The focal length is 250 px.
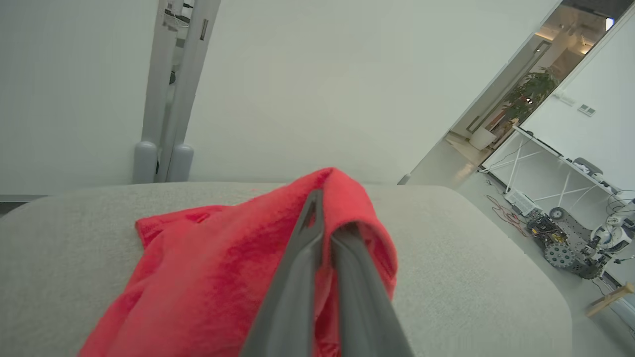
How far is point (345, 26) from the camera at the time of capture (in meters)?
0.514

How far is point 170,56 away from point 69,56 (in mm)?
143

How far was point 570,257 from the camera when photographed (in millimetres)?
2021

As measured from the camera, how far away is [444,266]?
39.7 cm

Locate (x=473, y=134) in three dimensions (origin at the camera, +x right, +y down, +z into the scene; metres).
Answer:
(2.531, -0.698, 3.885)

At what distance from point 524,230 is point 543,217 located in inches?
8.37

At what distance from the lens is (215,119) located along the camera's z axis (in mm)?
539

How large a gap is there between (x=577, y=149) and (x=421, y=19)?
321.7 cm

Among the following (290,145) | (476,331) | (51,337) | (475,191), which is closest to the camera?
(51,337)

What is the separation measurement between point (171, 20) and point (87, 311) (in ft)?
1.380

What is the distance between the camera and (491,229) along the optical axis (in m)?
0.644

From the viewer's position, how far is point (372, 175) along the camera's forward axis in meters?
1.020

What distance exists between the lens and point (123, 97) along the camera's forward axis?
0.426 meters

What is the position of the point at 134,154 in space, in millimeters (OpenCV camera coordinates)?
(-391, -49, 509)

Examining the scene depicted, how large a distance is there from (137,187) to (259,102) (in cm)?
35.3

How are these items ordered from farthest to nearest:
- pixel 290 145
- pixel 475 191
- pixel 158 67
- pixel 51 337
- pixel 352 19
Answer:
pixel 475 191 → pixel 290 145 → pixel 352 19 → pixel 158 67 → pixel 51 337

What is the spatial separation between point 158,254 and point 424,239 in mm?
407

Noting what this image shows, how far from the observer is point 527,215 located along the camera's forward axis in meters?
2.663

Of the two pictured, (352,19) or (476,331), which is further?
(352,19)

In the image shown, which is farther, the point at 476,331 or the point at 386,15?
the point at 386,15

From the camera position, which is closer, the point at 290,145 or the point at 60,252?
the point at 60,252

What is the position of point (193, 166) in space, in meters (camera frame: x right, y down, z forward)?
(-0.303, -0.028, 0.595)

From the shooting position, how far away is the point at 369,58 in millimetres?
599
